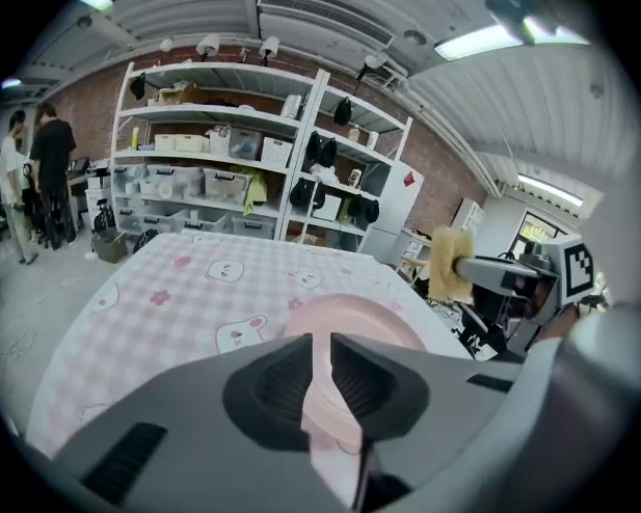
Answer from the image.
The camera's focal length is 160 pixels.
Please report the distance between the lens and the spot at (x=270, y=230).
60.2in.

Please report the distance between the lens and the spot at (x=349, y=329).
10.3in.

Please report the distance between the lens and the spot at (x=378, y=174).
66.1in.

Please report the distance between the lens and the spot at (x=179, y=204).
46.5in.

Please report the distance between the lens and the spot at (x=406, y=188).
64.7in.

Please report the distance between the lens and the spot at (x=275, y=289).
12.1in.

